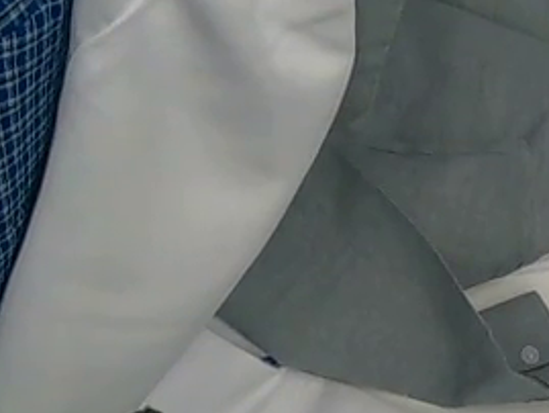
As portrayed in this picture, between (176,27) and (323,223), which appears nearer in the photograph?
(176,27)

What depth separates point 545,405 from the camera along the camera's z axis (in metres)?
0.45

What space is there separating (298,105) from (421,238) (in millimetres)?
188

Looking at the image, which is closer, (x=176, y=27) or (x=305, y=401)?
(x=176, y=27)

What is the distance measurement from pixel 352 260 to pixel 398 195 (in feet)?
0.15

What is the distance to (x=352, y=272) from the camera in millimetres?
454

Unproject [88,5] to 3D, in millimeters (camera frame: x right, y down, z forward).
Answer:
(-55, -60, 266)

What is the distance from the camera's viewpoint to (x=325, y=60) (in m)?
0.27

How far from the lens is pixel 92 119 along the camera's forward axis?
0.28m

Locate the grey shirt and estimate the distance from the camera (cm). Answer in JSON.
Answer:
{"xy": [450, 133], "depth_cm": 51.7}

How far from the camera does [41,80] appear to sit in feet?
0.90

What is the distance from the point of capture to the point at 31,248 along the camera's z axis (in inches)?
11.68

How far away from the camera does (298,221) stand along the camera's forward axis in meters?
0.46

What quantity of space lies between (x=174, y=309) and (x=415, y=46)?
328 millimetres

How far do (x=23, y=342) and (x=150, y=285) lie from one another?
0.175 ft

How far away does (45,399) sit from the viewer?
0.30 meters

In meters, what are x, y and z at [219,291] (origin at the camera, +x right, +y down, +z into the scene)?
(-0.020, 0.031, 0.297)
